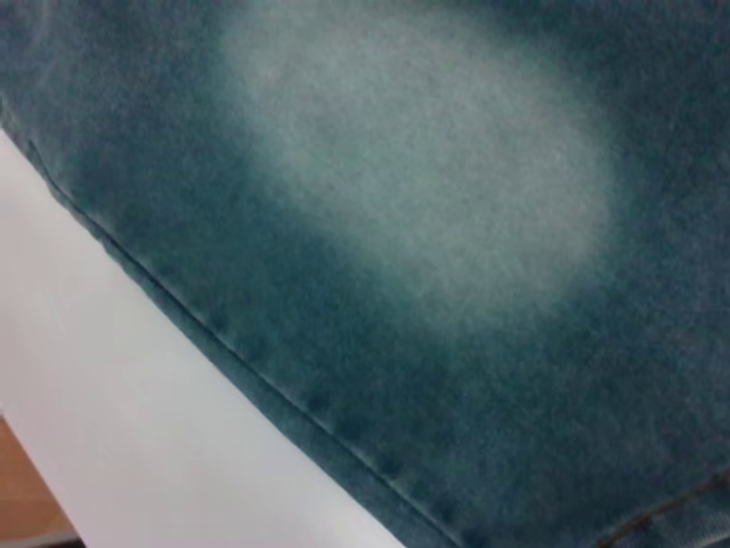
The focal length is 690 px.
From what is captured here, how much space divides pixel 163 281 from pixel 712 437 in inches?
7.92

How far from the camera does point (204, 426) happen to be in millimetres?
261

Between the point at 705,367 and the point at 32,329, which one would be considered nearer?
the point at 705,367

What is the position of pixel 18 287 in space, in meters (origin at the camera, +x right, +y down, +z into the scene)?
(-0.160, 0.005, 0.315)

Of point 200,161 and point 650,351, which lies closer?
point 650,351

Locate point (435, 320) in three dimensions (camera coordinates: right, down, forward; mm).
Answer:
(21, 15, 230)

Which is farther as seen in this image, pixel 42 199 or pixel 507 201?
pixel 42 199

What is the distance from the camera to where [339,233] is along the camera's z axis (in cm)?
25.0

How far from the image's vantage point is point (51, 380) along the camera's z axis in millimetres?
297

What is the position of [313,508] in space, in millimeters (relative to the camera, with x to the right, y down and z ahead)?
(-20, 80, 238)

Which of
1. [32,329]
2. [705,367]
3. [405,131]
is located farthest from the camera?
[32,329]

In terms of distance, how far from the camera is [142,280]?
28.3cm

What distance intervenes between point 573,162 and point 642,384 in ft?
0.234

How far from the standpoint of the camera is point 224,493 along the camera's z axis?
0.253m

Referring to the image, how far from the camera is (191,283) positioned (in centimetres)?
27.2

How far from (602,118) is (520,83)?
0.030 metres

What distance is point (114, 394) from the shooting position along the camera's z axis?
281 mm

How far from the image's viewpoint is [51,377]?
0.975ft

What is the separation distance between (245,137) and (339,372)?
0.336 feet

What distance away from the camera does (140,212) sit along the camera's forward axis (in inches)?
11.34

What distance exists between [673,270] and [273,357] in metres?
0.136

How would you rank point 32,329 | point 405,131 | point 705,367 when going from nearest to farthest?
point 705,367, point 405,131, point 32,329

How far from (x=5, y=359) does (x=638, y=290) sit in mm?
266
